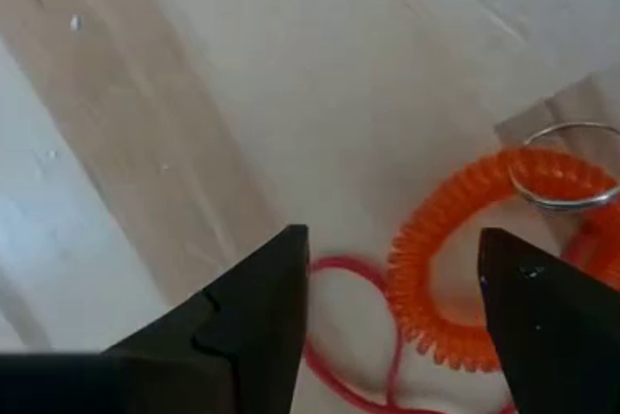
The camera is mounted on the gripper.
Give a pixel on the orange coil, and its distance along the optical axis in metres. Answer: x=465, y=195, 0.111 m
